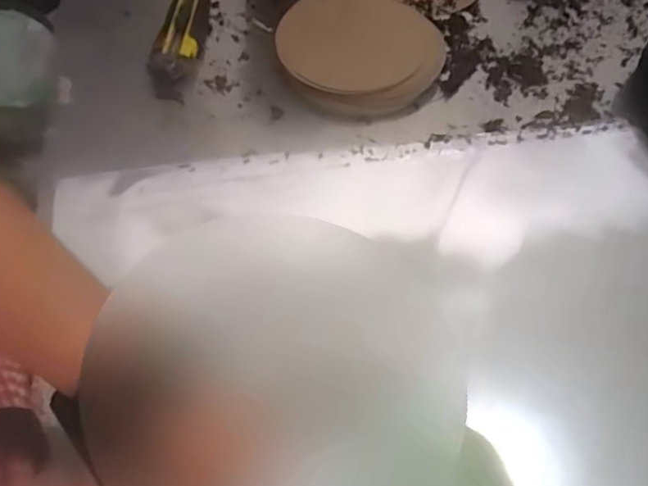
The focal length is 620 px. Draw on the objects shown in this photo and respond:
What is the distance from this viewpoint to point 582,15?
0.63 meters

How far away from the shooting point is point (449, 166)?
52.4cm

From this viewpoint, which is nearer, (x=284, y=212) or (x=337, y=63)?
(x=284, y=212)

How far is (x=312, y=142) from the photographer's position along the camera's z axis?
1.747 ft

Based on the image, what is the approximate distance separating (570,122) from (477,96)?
89 millimetres

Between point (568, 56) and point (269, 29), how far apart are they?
0.991 feet

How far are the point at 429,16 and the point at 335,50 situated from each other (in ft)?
0.37

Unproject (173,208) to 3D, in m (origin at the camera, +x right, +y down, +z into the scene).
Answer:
(-0.123, -0.030, 0.522)

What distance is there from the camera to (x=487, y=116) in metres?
0.56

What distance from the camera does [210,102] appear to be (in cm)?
56.9

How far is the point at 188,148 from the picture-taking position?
53.7 cm

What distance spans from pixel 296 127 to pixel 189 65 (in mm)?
120

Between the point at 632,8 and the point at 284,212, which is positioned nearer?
the point at 284,212

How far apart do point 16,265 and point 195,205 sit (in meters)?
0.22

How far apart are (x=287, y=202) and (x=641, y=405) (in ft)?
1.01

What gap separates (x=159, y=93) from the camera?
0.57 meters

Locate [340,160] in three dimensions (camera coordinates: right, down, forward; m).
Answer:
(0.015, -0.071, 0.522)

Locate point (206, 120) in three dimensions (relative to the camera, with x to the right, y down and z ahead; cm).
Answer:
(-10.3, -11.1, 55.8)

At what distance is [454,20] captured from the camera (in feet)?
2.04

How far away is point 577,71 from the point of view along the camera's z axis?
59.0cm
